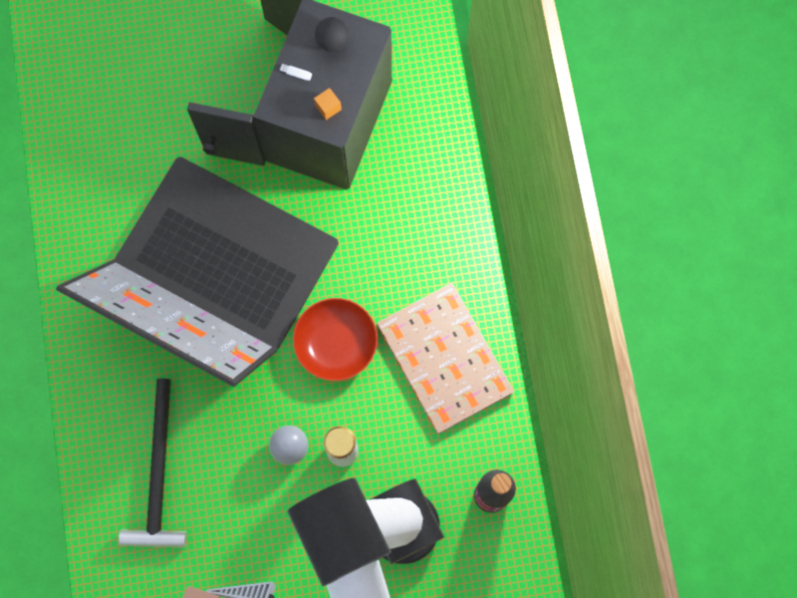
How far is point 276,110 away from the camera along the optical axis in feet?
7.051

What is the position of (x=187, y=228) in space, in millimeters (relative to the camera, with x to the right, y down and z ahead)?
(-376, -125, 2323)

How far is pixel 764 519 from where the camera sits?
301.1 cm

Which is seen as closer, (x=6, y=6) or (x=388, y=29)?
(x=388, y=29)

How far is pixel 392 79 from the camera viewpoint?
2386mm

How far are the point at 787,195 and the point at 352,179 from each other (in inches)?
52.71

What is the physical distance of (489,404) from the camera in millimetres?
2242

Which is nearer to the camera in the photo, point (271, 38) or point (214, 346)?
point (214, 346)

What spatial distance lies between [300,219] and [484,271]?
0.342 m

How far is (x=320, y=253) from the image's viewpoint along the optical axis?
2312mm

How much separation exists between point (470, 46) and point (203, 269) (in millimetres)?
1199

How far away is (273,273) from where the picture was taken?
230.4 centimetres

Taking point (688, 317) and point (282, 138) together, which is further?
point (688, 317)

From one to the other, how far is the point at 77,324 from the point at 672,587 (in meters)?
1.106

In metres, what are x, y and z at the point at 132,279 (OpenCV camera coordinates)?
(-0.462, -0.034, 2.267)

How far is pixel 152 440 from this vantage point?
2.229 metres

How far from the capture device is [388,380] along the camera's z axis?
7.456 feet
